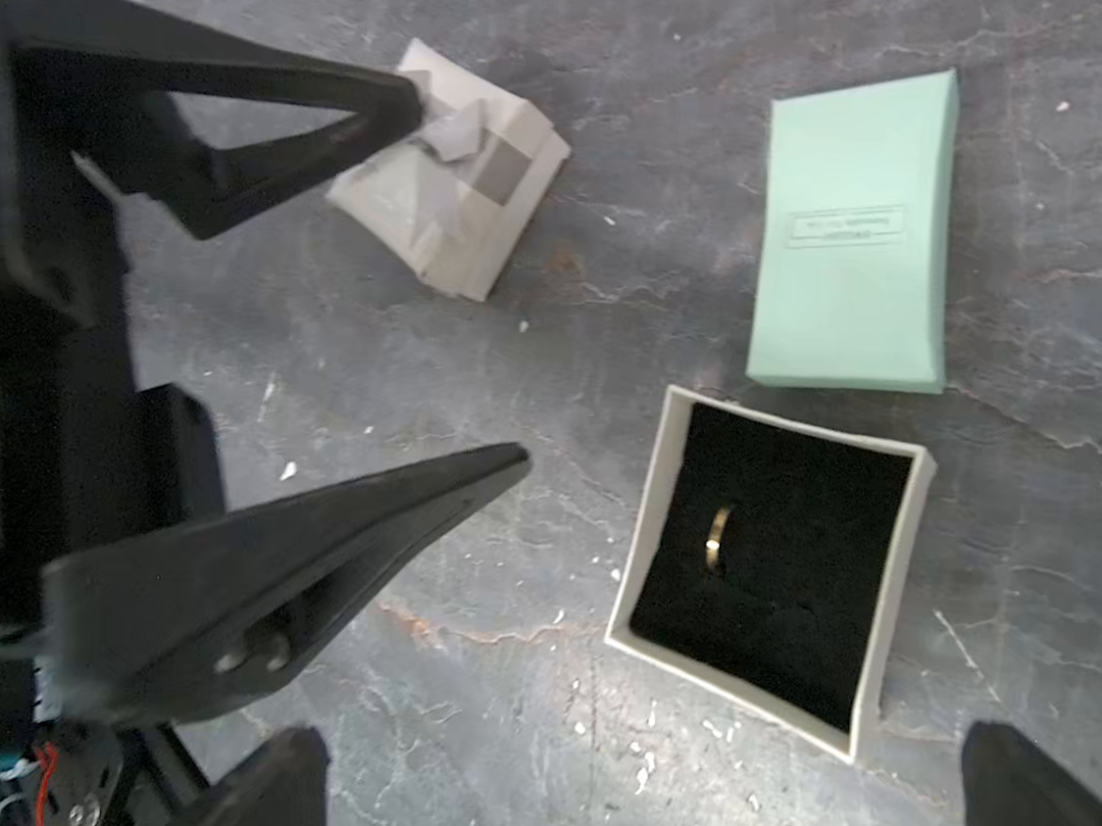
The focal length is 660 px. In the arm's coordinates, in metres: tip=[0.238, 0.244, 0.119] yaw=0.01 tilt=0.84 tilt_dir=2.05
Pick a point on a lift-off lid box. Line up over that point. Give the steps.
Lift-off lid box: pixel (894, 572)
Spot straight below the gripper: (808, 677)
Gap right in the picture ≈ 0.024 m
Gap up in the picture ≈ 0.026 m
Picture right, in the arm's axes = (cos(yaw), sin(yaw)) = (cos(0.01), sin(0.01)) = (1.000, 0.010)
Picture up, in the arm's axes = (-sin(yaw), cos(yaw)) = (-0.010, 1.000)
Move = gap right × picture right + gap up × picture up = 0.024 × (1.000, 0.010) + 0.026 × (-0.010, 1.000) = (0.024, 0.026) m
Target = tip + move = (0.238, 0.244) + (0.024, 0.026) = (0.262, 0.270) m
Distance to move = √(0.024² + 0.026²) = 0.035 m
Lined up already (within 0.02 m)? 0.035 ≥ 0.02, so no
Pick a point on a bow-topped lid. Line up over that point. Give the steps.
Bow-topped lid: pixel (479, 206)
Spot straight below the gripper: (808, 677)
Gap right in the picture ≈ -0.113 m
Gap up in the picture ≈ 0.150 m
Picture right, in the arm's axes = (cos(yaw), sin(yaw)) = (cos(0.01), sin(0.01)) = (1.000, 0.010)
Picture up, in the arm's axes = (-sin(yaw), cos(yaw)) = (-0.010, 1.000)
Move = gap right × picture right + gap up × picture up = -0.113 × (1.000, 0.010) + 0.150 × (-0.010, 1.000) = (-0.115, 0.149) m
Target = tip + move = (0.238, 0.244) + (-0.115, 0.149) = (0.123, 0.393) m
Distance to move = √((-0.115)² + 0.149²) = 0.188 m
Lined up already (within 0.02 m)? 0.188 ≥ 0.02, so no
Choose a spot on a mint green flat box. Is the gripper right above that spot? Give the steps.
Mint green flat box: pixel (851, 235)
Spot straight below the gripper: (808, 677)
Gap right in the picture ≈ 0.021 m
Gap up in the picture ≈ 0.109 m
Picture right, in the arm's axes = (cos(yaw), sin(yaw)) = (cos(0.01), sin(0.01)) = (1.000, 0.010)
Picture up, in the arm's axes = (-sin(yaw), cos(yaw)) = (-0.010, 1.000)
Move = gap right × picture right + gap up × picture up = 0.021 × (1.000, 0.010) + 0.109 × (-0.010, 1.000) = (0.020, 0.109) m
Target = tip + move = (0.238, 0.244) + (0.020, 0.109) = (0.258, 0.353) m
Distance to move = √(0.020² + 0.109²) = 0.111 m
Lined up (within 0.02 m)? 0.111 ≥ 0.02, so no
